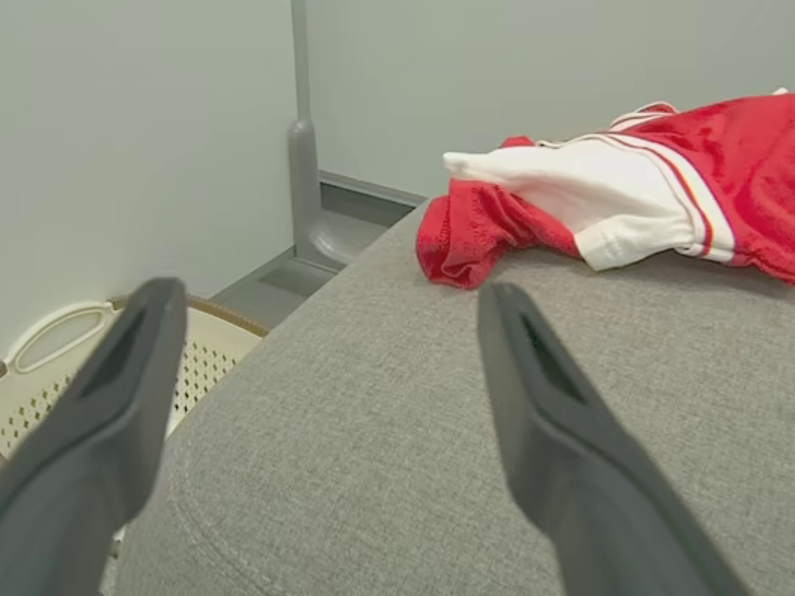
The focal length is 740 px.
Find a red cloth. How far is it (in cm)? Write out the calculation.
Location: (479, 223)
Opposite edges: (416, 248), (541, 211)
Size in the image = √((541 - 416)² + (248 - 211)²) = 130 px
Physical size ≈ 6.6 cm
Depth = focal length × physical size / size in the image = 740 × 6.6 / 130 = 37.6 cm
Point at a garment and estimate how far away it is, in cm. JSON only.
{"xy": [706, 181], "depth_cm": 35.3}
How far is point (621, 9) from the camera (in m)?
0.808
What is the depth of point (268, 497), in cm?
28.2
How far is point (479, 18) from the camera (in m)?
0.903
